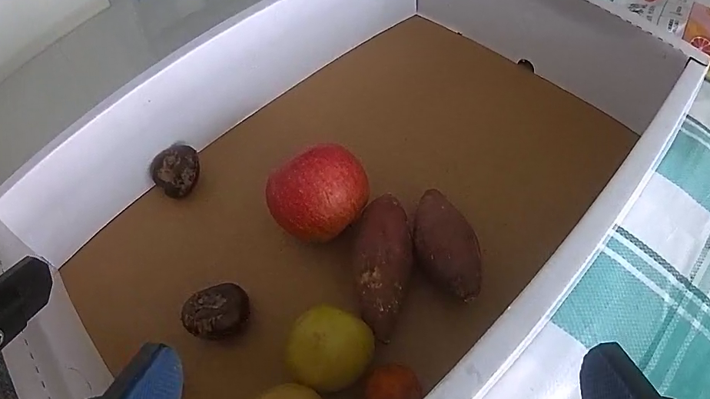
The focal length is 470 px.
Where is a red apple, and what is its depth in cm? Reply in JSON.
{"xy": [317, 192], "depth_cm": 28.8}
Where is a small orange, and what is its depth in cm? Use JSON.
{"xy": [390, 390], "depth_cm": 24.6}
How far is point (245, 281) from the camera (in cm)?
31.5
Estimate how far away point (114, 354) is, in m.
0.287
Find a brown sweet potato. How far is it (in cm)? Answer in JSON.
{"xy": [381, 244], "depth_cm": 28.5}
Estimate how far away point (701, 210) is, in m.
0.326
